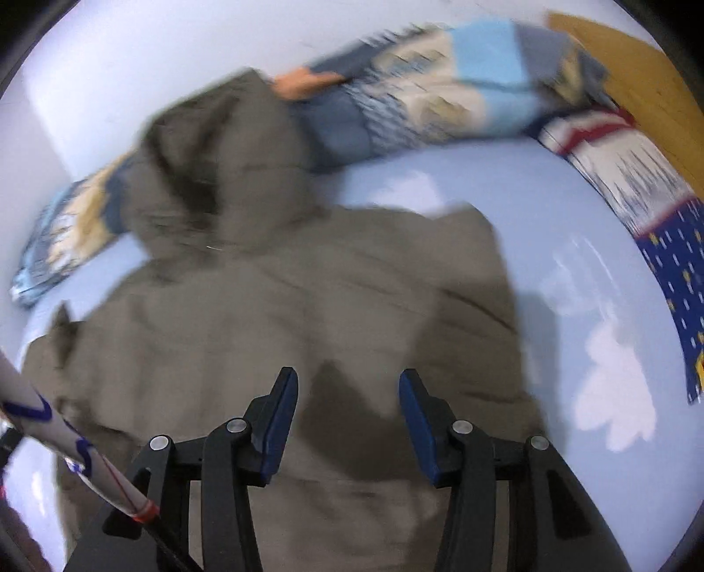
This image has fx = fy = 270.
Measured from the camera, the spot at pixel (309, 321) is 176 millimetres away.
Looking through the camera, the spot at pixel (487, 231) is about 177 millimetres away.
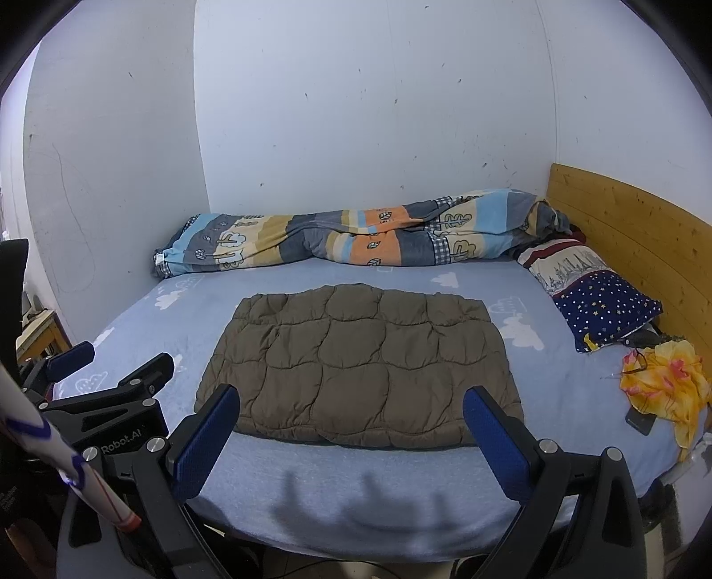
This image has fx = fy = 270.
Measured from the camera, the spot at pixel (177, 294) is 867 millimetres away.
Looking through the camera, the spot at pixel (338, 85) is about 984 millimetres away.
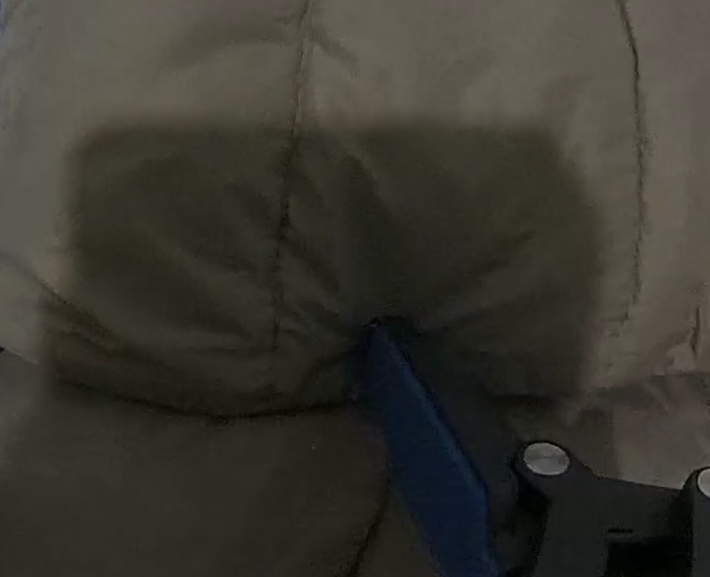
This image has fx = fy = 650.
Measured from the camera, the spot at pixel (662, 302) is 118 millimetres away.
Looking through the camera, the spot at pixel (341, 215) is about 104 millimetres away.
